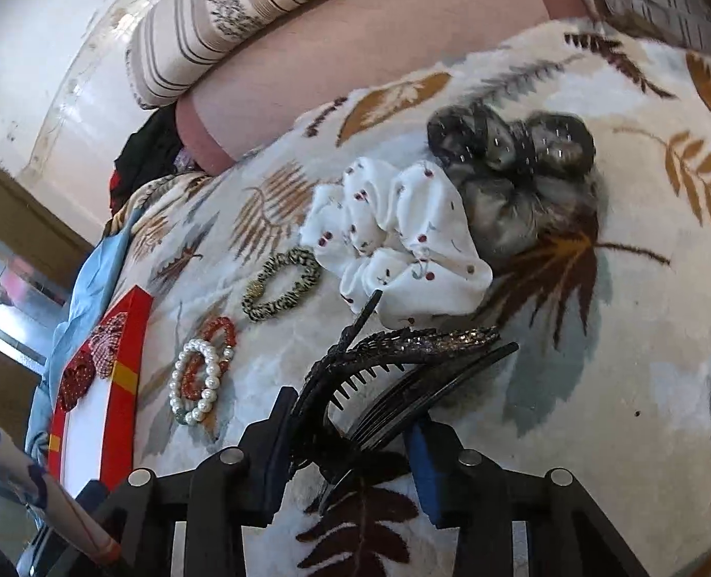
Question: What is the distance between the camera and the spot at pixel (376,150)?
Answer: 25.9 cm

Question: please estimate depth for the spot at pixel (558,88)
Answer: 19.3 cm

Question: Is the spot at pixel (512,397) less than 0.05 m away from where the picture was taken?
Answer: No

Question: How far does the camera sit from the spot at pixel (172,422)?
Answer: 19.9 cm

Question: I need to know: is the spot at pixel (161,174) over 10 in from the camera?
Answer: Yes

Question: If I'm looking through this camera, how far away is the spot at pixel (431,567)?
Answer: 7.9 cm

